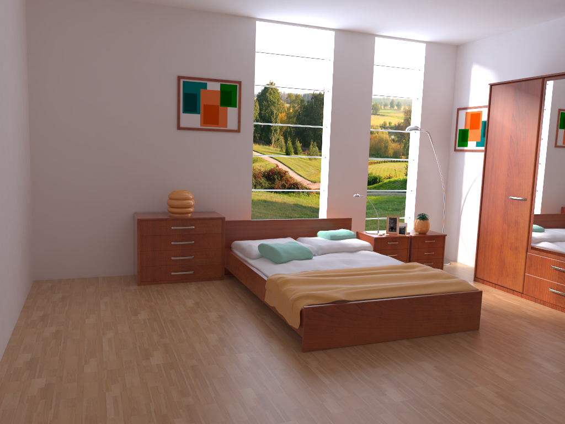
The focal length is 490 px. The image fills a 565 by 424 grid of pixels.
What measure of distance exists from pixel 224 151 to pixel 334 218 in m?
1.37

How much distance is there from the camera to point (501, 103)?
468 centimetres

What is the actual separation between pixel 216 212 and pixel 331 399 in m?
2.78

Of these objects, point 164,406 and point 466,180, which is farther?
point 466,180

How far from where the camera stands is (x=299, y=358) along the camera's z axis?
9.91 ft

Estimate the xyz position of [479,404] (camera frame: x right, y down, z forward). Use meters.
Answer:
(1.02, 0.99, 2.53)

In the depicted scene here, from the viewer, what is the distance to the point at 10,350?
2985 millimetres

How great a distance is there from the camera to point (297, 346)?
3.20 metres

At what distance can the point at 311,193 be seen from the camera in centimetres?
765

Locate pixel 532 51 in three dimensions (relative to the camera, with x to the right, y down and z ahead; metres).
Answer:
(2.50, -1.61, 4.90)

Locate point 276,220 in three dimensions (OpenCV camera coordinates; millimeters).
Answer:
(-65, 88, 5050)

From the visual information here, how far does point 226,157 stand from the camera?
16.5 feet

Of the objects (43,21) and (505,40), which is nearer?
(43,21)

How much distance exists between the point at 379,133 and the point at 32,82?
502 centimetres

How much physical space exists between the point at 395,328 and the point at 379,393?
2.61 feet

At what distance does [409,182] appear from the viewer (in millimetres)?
6050

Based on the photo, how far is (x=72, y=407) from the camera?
2364 millimetres

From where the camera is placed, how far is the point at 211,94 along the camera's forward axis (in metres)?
4.89

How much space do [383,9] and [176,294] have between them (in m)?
3.19

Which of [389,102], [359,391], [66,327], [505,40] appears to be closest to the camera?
[359,391]

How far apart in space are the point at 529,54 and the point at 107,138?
13.9ft

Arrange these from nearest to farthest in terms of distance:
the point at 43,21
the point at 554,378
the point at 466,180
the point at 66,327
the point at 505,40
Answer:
1. the point at 554,378
2. the point at 66,327
3. the point at 43,21
4. the point at 505,40
5. the point at 466,180

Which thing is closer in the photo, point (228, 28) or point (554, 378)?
point (554, 378)
